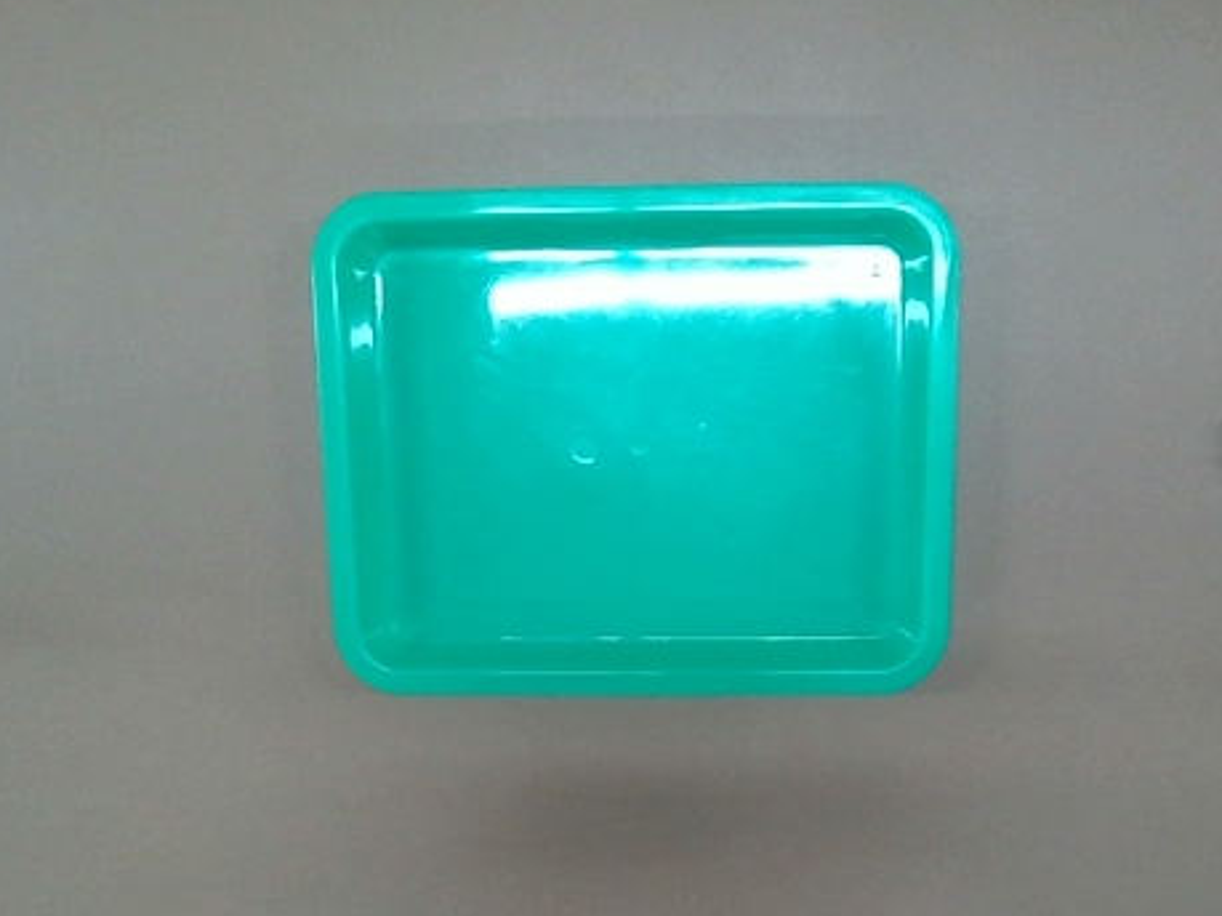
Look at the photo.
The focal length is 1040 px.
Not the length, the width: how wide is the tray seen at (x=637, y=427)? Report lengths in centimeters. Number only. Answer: 33.1
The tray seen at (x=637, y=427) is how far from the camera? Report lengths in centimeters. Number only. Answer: 56.5
